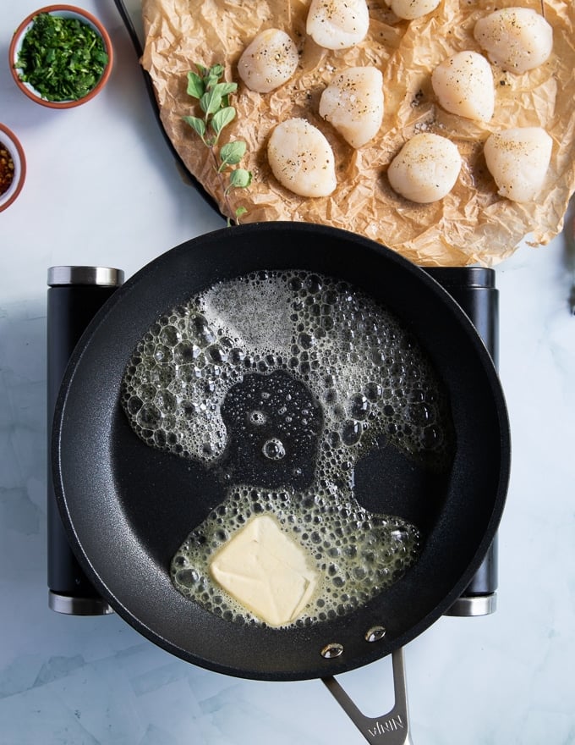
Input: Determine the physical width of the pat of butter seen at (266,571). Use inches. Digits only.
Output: 2.0
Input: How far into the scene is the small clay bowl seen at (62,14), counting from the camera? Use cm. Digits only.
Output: 72.7
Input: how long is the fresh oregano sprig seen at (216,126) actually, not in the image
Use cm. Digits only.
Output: 10.1
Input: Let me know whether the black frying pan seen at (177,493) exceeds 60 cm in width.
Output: No
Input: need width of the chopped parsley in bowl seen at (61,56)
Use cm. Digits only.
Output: 6.5
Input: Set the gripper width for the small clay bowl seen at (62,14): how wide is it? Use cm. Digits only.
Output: 6.6
